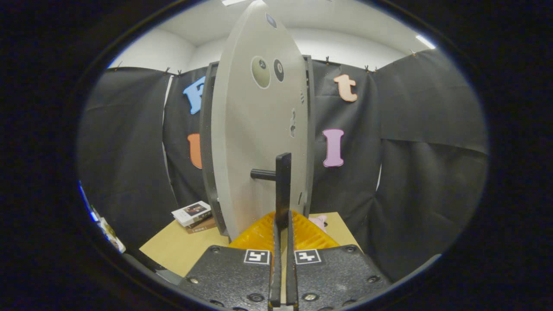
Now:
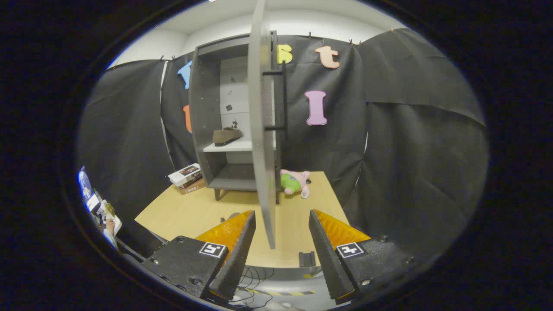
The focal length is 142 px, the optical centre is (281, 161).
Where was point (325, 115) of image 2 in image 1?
[342, 156]
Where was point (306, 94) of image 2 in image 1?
[325, 132]
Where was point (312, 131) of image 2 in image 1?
[328, 172]
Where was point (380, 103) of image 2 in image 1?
[396, 141]
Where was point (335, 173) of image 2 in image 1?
[346, 210]
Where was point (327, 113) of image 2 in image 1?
[344, 154]
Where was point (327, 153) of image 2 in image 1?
[341, 192]
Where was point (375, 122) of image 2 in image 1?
[389, 159]
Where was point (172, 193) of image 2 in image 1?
[177, 230]
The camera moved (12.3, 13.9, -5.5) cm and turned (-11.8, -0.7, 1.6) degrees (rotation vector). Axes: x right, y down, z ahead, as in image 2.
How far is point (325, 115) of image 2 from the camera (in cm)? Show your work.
Same point in image 1: (342, 156)
Lens distortion: too large to triangulate
Depth by eye ≈ 104.4 cm
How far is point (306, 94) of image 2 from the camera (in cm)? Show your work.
Same point in image 1: (325, 132)
Lens distortion: too large to triangulate
Depth by eye ≈ 97.8 cm
